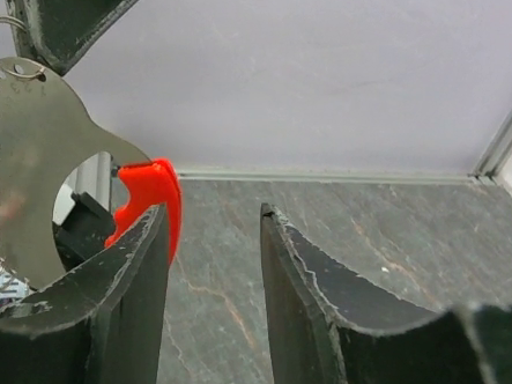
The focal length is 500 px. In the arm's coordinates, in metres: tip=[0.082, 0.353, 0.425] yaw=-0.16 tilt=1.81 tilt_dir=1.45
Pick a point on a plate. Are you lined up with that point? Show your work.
Plate: at (35, 185)
Where the gripper would land if lowered straight down: below the image
Gap right in the image ≈ -0.061 m
Gap up in the image ≈ 0.024 m
Image right, in the arm's axes = (cos(yaw), sin(yaw)) = (cos(-0.16), sin(-0.16)) = (0.987, -0.159)
Image up, in the arm's axes = (-sin(yaw), cos(yaw)) = (0.159, 0.987)
Move = gap right × image right + gap up × image up = -0.061 × (0.987, -0.159) + 0.024 × (0.159, 0.987) = (-0.056, 0.033) m
New position = tip + move = (0.082, 0.353) + (-0.056, 0.033) = (0.026, 0.386) m
Distance to move = √((-0.056)² + 0.033²) = 0.065 m
Lined up (within 0.02 m)? 0.065 ≥ 0.02, so no
